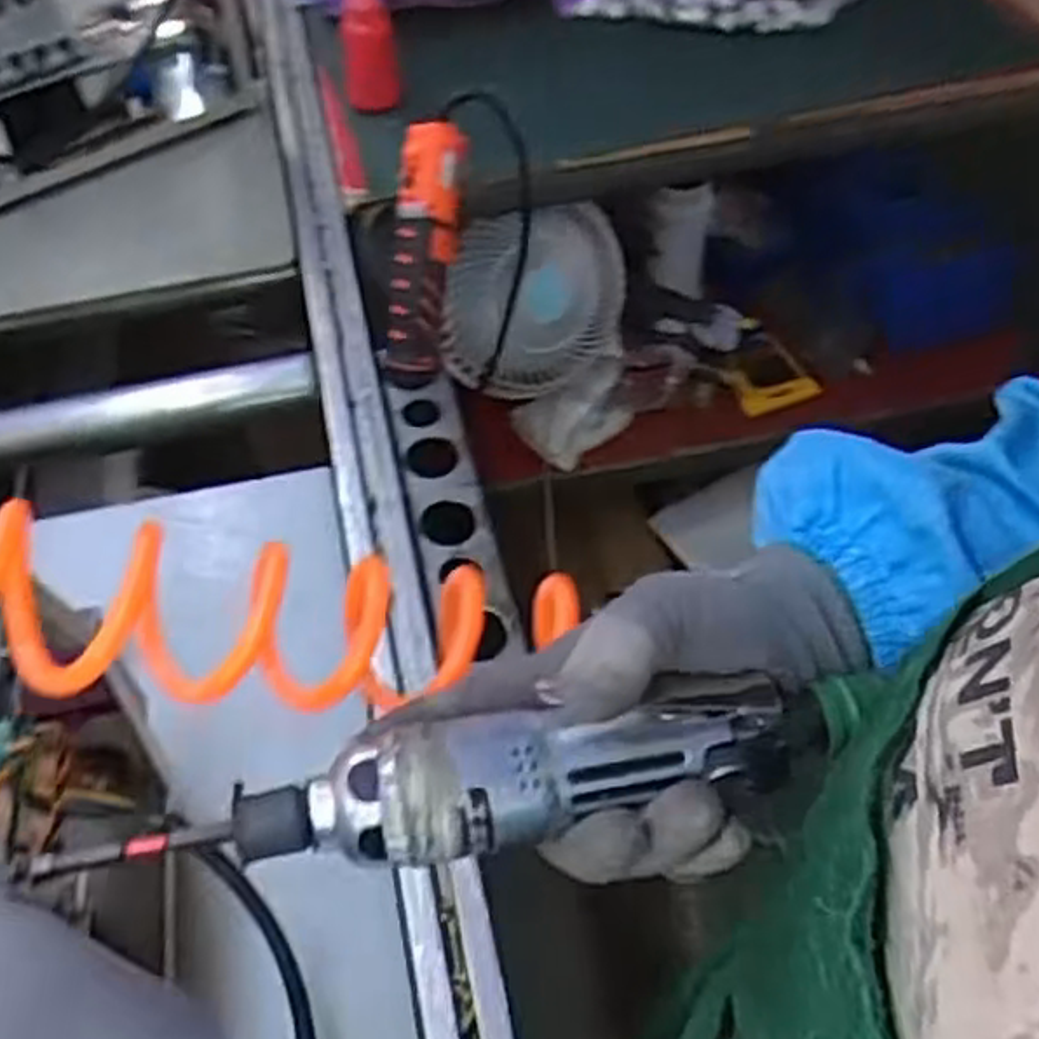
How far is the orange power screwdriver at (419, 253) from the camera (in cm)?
81.2
